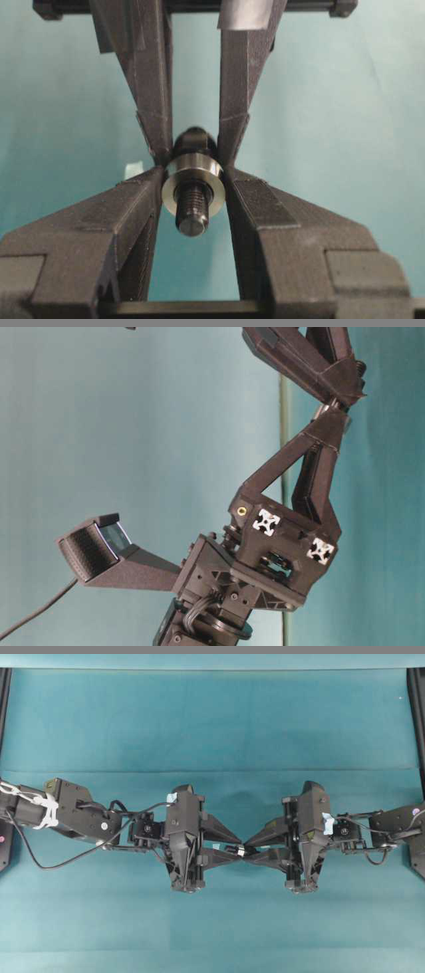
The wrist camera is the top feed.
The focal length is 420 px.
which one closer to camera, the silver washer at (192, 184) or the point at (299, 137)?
the silver washer at (192, 184)
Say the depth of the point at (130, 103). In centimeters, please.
28.6 centimeters
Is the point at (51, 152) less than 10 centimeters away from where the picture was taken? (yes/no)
no
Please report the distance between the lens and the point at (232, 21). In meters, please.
0.121 meters
